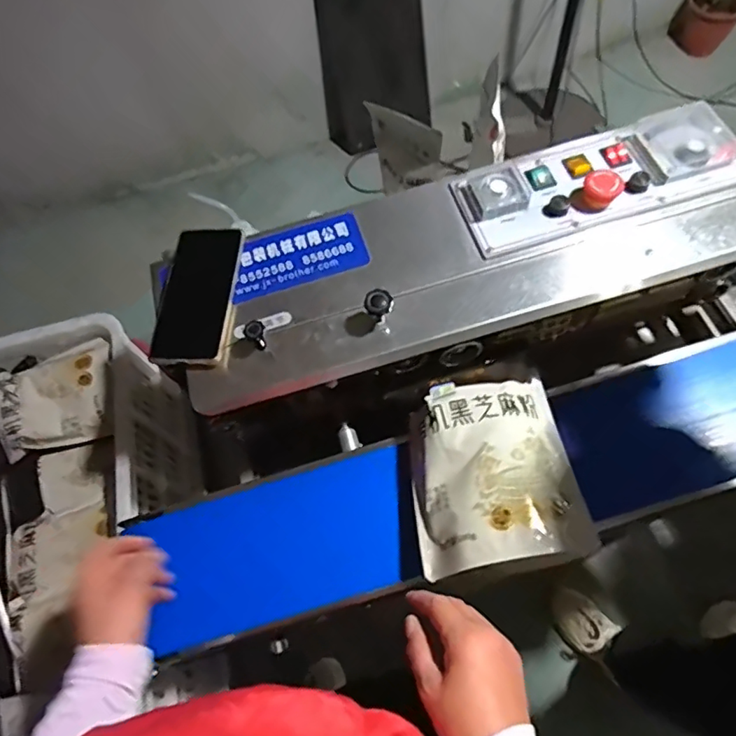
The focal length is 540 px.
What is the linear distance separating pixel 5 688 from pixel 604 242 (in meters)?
0.830

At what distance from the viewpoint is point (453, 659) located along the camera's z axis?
0.379m

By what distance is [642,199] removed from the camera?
0.556m

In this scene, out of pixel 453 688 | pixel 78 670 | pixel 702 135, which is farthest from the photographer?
pixel 702 135

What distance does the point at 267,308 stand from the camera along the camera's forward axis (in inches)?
22.16

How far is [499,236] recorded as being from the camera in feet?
1.841

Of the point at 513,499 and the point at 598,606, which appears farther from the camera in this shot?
the point at 598,606

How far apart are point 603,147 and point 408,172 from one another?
0.910ft

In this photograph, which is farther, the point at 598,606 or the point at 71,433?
the point at 598,606

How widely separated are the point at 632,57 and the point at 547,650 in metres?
2.084

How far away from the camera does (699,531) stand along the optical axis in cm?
125.6

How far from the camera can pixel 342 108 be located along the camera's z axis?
1.816 metres

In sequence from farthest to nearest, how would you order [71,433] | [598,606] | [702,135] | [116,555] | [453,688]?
[598,606], [71,433], [702,135], [116,555], [453,688]

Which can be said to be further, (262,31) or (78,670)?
(262,31)

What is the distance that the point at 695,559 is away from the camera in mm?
1245

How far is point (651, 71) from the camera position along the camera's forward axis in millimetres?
2099

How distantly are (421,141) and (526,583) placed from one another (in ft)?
3.196

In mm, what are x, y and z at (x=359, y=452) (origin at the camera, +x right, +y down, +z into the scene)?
(-9, 93, 600)

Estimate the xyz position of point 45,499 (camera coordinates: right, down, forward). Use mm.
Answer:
(-439, 179, 741)

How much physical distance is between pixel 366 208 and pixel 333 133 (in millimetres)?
1426

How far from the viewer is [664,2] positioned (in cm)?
194.7

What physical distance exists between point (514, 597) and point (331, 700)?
39.33 inches

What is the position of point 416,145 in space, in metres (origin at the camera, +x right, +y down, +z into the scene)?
(0.068, -0.310, 0.757)
